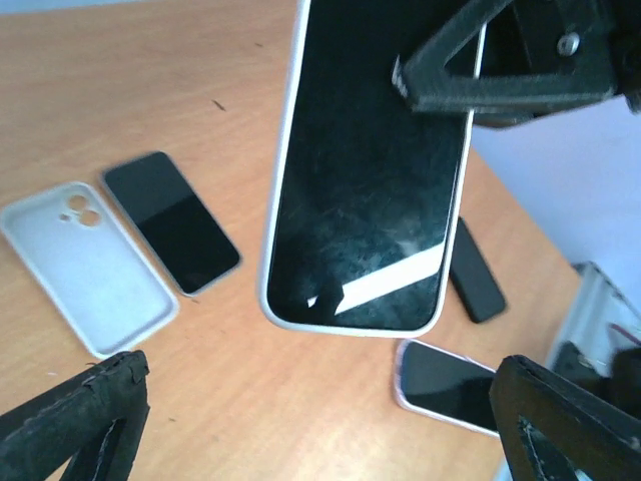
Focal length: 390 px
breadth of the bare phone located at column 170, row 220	66 mm
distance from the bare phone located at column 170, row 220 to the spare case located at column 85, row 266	83 mm
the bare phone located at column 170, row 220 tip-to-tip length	143 mm
